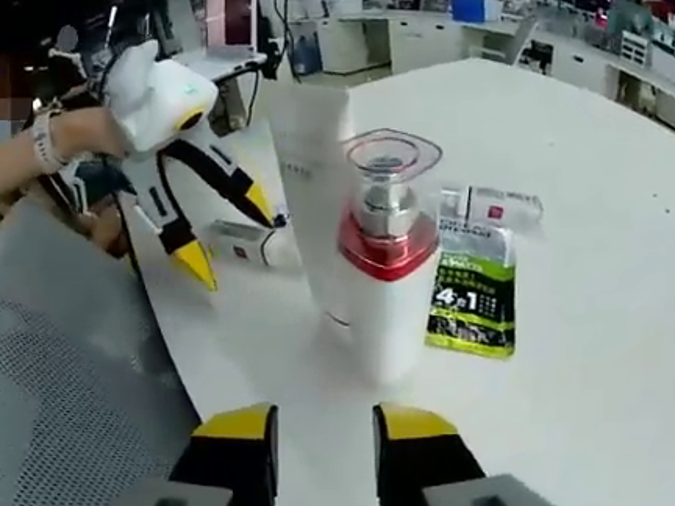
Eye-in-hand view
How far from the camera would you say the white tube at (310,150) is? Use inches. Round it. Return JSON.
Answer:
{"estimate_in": 6}
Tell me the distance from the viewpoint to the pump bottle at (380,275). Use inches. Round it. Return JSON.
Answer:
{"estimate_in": 5}
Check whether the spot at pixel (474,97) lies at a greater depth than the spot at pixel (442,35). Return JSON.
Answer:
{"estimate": false}
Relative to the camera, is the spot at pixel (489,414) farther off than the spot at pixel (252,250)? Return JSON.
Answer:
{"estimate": false}
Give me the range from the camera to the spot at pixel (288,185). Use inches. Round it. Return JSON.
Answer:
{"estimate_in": 7}
